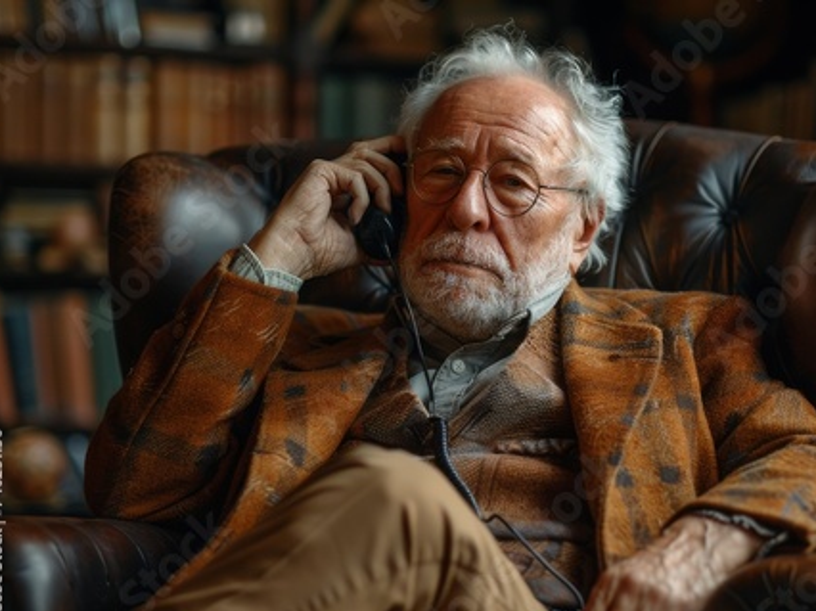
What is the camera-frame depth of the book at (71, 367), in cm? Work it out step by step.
Edge pixels: (68, 292), (79, 426)
Physical span across the view ≈ 33.9 cm
Span in pixels = √((79 - 68)² + (426 - 292)²) = 134 px
Focal length ≈ 1250 px
Distance = focal length · physical span / span in pixels = 1250 · 33.9 / 134 = 316.2 cm
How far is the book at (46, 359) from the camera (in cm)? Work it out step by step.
Edge pixels: (41, 298), (50, 420)
Physical span across the view ≈ 31.0 cm
Span in pixels = √((50 - 41)² + (420 - 298)²) = 122 px
Distance = focal length · physical span / span in pixels = 1250 · 31.0 / 122 = 317.6 cm
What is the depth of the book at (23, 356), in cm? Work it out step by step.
Edge pixels: (14, 295), (26, 418)
Physical span across the view ≈ 30.9 cm
Span in pixels = √((26 - 14)² + (418 - 295)²) = 124 px
Distance = focal length · physical span / span in pixels = 1250 · 30.9 / 124 = 311.5 cm
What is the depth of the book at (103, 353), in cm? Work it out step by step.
Edge pixels: (95, 292), (107, 403)
Physical span across the view ≈ 28.6 cm
Span in pixels = √((107 - 95)² + (403 - 292)²) = 112 px
Distance = focal length · physical span / span in pixels = 1250 · 28.6 / 112 = 319.2 cm
